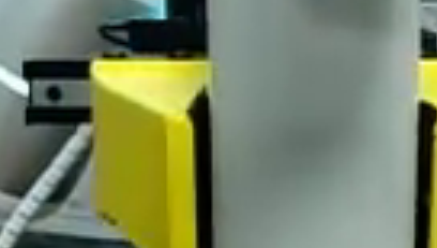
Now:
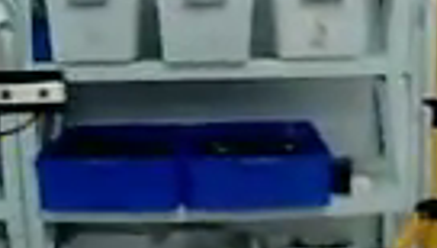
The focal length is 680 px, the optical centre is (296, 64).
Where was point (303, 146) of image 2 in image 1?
out of view
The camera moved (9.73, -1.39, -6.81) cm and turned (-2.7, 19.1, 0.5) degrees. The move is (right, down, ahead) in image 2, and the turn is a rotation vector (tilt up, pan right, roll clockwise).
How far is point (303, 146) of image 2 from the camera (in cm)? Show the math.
In image 1: out of view, so can't triangulate
Depth by eye ≈ 216.6 cm
